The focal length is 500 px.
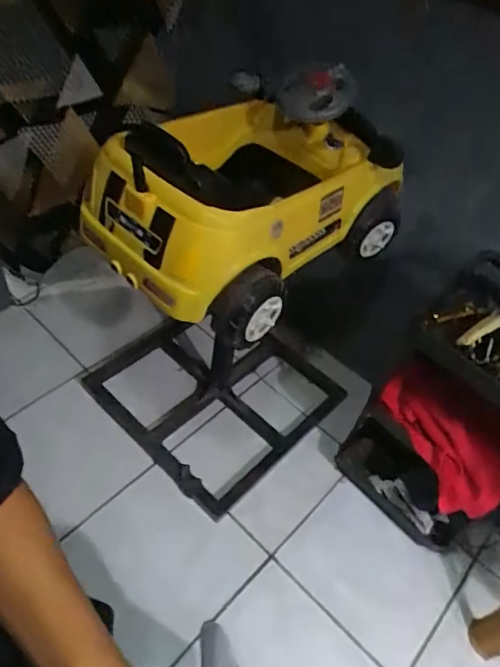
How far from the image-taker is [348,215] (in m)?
1.07

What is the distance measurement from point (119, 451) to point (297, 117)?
100.6 centimetres

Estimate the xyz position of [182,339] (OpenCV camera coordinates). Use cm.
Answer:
(-22.4, 2.1, 166.5)

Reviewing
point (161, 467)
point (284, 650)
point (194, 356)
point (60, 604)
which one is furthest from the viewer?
point (194, 356)

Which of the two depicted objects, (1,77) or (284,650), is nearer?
(284,650)

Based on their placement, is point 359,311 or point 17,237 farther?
point 17,237

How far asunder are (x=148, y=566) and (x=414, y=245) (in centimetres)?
101.0

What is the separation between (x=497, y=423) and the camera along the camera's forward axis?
1023 mm

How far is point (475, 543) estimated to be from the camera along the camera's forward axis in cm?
134.2

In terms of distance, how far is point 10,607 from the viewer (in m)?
0.30

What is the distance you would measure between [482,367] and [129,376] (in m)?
1.02

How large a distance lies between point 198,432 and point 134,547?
36.4 cm

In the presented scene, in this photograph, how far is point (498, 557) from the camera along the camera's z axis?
1.33m

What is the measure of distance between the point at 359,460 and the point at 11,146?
4.698 feet

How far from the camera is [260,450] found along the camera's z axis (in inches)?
58.52

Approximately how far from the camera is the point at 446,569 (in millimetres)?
1313

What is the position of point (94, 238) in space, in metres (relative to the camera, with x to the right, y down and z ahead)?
(-0.282, -0.172, 0.909)

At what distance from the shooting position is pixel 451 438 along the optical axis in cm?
110.1

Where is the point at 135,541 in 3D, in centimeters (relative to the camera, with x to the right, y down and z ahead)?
(-28.1, 51.2, 123.3)

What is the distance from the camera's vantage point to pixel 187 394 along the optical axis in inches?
61.50

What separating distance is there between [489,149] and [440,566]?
103.3cm

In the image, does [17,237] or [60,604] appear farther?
[17,237]

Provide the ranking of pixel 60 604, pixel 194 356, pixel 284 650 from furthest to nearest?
pixel 194 356 > pixel 284 650 > pixel 60 604
